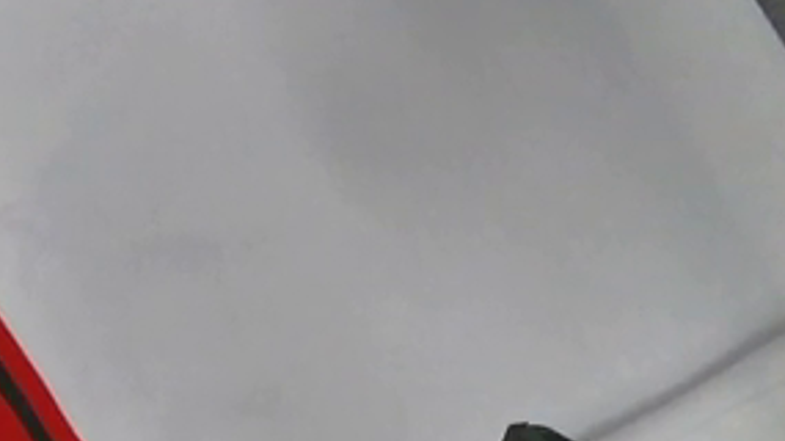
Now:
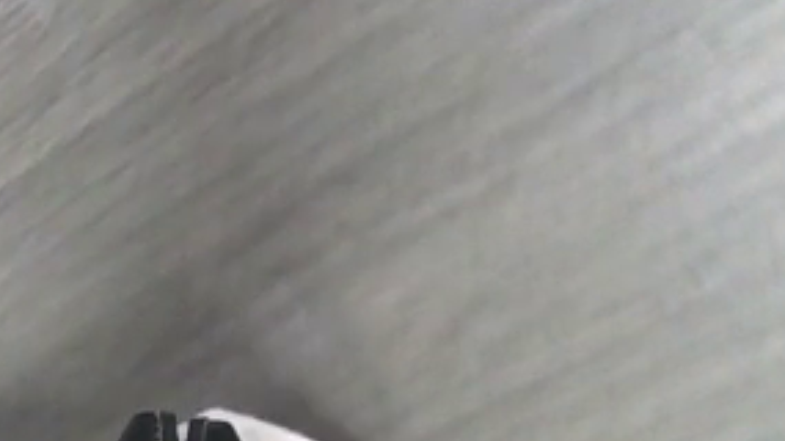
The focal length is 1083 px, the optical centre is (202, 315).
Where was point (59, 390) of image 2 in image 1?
out of view
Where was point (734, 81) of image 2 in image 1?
out of view
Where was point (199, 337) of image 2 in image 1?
out of view
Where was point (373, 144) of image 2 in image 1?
out of view
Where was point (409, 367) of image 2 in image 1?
out of view
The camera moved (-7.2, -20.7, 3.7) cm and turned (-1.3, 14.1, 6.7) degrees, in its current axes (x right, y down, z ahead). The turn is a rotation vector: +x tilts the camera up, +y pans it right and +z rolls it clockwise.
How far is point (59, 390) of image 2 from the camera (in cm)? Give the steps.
Match in image 1: out of view, so can't triangulate
Depth ≈ 18.5 cm
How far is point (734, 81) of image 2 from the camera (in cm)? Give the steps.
Match in image 1: out of view, so can't triangulate
Depth ≈ 14.9 cm
